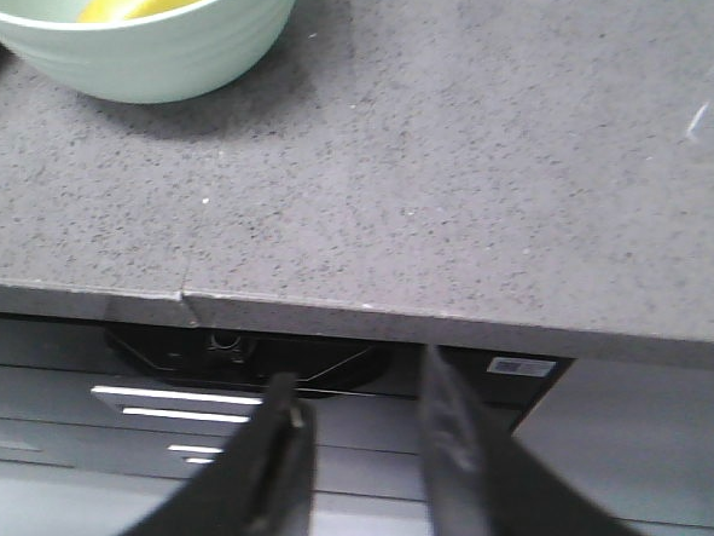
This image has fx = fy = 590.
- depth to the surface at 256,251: 31.2 cm.
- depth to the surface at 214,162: 34.0 cm.
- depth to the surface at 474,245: 31.2 cm.
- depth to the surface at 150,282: 30.4 cm.
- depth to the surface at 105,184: 33.4 cm.
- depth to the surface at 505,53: 38.0 cm.
